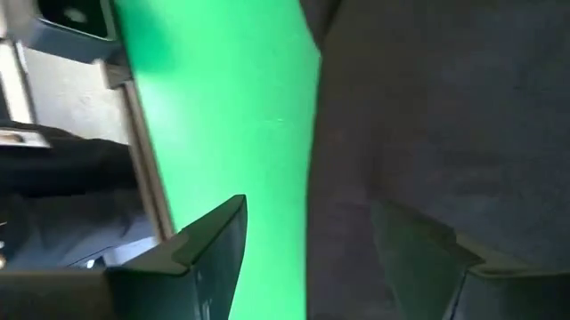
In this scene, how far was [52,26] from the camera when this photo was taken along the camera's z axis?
0.159 m

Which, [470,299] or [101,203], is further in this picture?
[101,203]

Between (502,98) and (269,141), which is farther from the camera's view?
(269,141)

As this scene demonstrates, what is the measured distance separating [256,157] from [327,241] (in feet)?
0.189

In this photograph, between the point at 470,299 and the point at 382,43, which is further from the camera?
the point at 382,43

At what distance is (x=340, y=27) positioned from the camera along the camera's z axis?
13.7cm

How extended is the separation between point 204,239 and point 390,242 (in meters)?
0.060

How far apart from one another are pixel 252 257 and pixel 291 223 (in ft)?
0.105

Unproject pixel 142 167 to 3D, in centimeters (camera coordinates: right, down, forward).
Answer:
(-9.4, 0.4, 19.1)

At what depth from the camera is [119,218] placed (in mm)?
633

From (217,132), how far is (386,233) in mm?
111

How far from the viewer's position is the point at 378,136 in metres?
0.131

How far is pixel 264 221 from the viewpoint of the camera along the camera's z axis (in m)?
0.158

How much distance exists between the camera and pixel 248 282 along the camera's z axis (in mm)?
163

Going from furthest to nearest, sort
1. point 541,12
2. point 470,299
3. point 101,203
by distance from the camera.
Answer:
point 101,203 → point 541,12 → point 470,299

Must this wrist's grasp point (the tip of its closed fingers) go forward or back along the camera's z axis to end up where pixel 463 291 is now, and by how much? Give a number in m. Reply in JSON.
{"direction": "back", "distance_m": 0.047}

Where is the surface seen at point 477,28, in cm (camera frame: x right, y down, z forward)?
(7.6, -5.3, 11.4)

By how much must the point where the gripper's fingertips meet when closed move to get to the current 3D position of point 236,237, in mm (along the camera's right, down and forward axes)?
(-25, 4, -23)

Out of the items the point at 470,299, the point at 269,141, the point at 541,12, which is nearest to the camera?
the point at 470,299

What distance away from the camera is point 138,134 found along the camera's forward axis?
0.633 feet

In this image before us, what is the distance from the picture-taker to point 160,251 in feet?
0.205

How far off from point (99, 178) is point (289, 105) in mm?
671

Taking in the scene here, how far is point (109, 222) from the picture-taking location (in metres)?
0.613

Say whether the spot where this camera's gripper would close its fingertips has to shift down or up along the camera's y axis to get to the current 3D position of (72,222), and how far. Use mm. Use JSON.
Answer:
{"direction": "down", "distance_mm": 102}

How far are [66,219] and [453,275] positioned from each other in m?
0.674

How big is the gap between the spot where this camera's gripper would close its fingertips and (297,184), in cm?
4.2

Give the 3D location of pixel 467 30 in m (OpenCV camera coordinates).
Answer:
(0.073, -0.052, 0.115)
